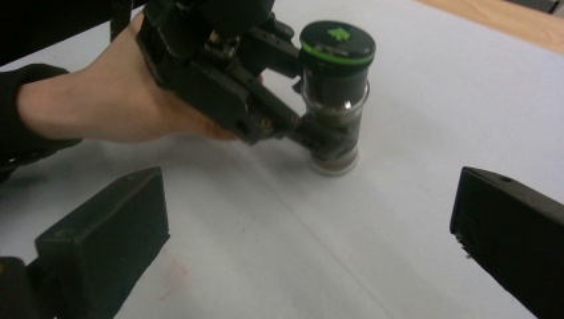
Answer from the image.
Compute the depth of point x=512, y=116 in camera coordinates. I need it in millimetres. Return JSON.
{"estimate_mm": 245}
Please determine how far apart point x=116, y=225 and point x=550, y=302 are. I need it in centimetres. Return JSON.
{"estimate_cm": 9.8}
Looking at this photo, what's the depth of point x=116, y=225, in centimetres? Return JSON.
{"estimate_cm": 6.5}
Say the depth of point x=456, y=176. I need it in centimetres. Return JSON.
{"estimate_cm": 22.0}
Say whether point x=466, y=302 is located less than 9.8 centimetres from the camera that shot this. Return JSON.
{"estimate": false}
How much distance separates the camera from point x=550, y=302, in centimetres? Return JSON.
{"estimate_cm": 6.4}
